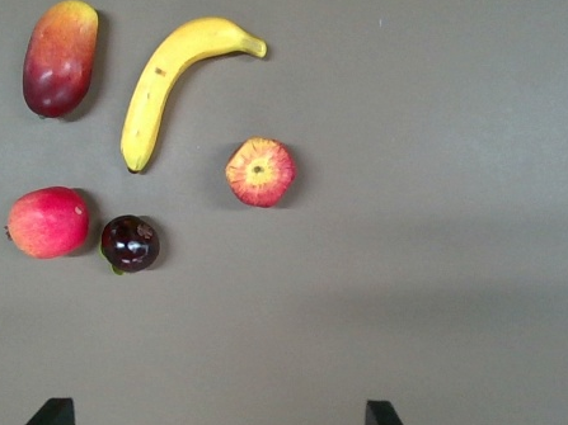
Range to the apple at column 261, row 173? 47.8 cm
Could you tell me how far apart the banana at column 164, row 89 and the apple at column 261, row 173 really are? 13.5 cm
Please compute the straight-line distance between point column 468, row 213 and point column 37, row 296. 49.3 cm
Report the point-to-point distance between point column 314, row 151 and point column 182, row 29. 18.5 cm
For this image, determine the depth of point column 342, row 66. 53.7 cm
From where this photo was taken, how far away is the banana at column 164, row 89? 50.2 cm
distance camera point column 468, row 213 54.8 cm
What depth does the camera see point column 342, row 173 at? 54.3 cm
